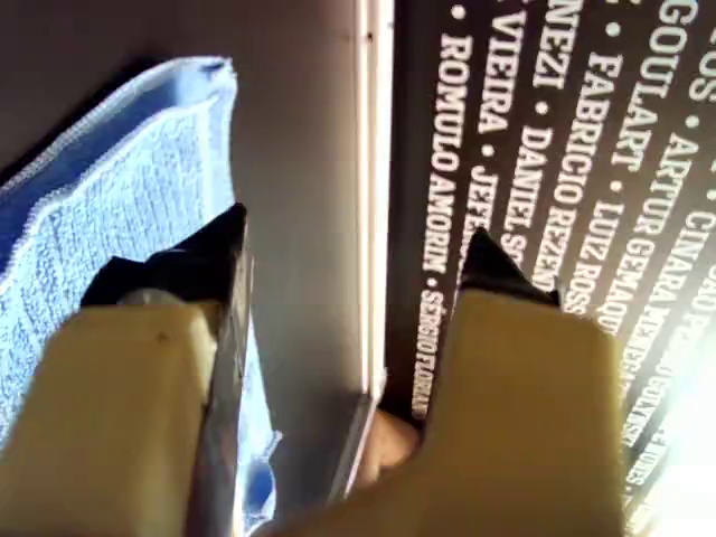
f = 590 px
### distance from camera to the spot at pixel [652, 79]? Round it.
Maybe 20 inches.

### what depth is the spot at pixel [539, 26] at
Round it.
20 inches.

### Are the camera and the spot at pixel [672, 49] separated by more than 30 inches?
nope

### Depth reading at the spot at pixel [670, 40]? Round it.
It's 19 inches away.

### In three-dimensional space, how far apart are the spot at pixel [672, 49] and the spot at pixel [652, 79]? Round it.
Looks like 1 inch.

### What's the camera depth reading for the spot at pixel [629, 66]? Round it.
Somewhere near 20 inches.

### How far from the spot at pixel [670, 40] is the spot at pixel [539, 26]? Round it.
Looks like 4 inches.

